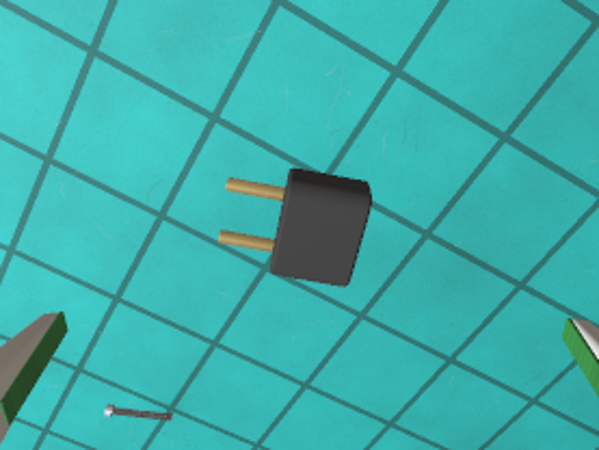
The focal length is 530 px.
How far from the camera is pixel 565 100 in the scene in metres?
0.158

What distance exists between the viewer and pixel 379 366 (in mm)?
210

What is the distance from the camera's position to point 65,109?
0.531 ft

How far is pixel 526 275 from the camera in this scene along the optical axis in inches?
7.42

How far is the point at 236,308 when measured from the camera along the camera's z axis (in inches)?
7.80

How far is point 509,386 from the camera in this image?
0.701ft

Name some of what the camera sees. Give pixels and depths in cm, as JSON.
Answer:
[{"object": "bolt", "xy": [135, 414], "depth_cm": 22.1}, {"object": "charger", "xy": [310, 226], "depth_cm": 16.1}]

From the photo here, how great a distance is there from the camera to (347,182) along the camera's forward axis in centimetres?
16.3

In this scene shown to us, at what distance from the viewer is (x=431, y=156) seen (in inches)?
6.59
